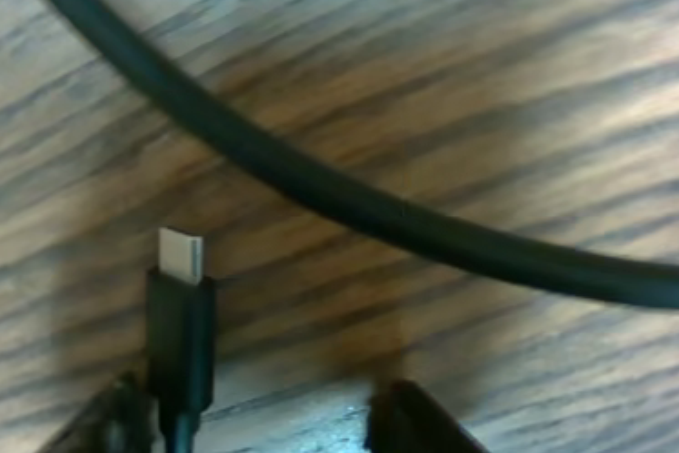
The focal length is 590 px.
For the fingertips to meet the charger near (182, 313), what sideways, vertical and forward/back shift is required (mm)?
left 14mm, up 17mm and forward 1mm
